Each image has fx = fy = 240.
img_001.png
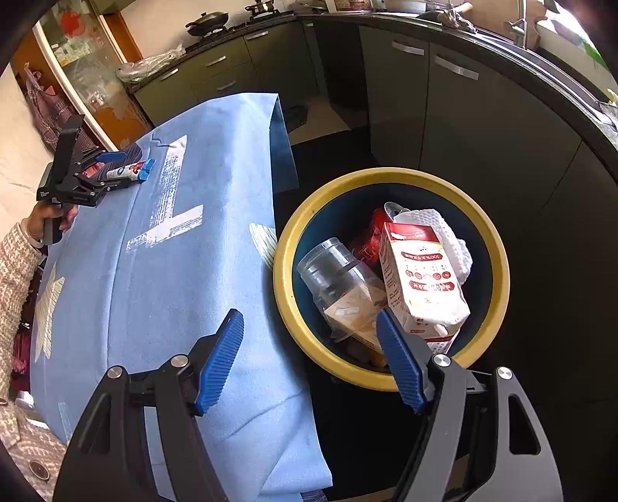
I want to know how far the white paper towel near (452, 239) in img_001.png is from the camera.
about 19.2 cm
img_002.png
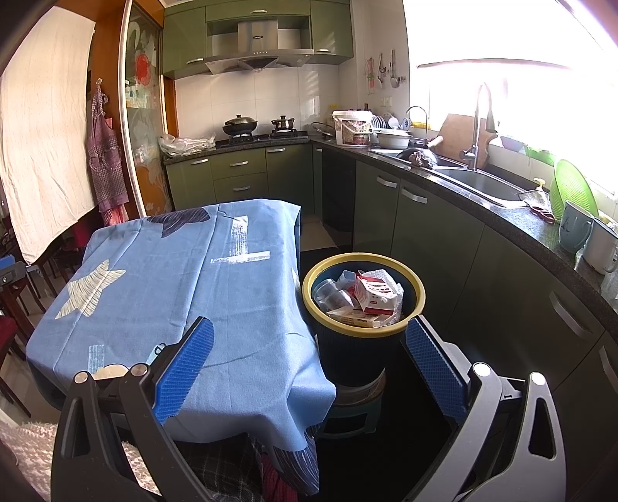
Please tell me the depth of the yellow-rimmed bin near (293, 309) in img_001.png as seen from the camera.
about 20.3 cm
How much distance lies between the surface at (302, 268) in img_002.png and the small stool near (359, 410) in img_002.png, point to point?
about 109.7 cm
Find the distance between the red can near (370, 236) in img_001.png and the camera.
about 25.6 cm
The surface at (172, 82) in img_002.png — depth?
about 160.9 cm
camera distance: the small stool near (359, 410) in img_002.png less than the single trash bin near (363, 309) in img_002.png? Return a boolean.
false
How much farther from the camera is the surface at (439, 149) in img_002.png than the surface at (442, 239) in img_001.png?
87.1 cm
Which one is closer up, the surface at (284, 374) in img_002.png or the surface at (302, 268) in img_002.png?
the surface at (284, 374) in img_002.png
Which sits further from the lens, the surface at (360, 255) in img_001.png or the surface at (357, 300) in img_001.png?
the surface at (360, 255) in img_001.png
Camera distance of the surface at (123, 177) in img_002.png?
about 111.1 cm
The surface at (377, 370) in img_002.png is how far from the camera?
about 47.8 cm
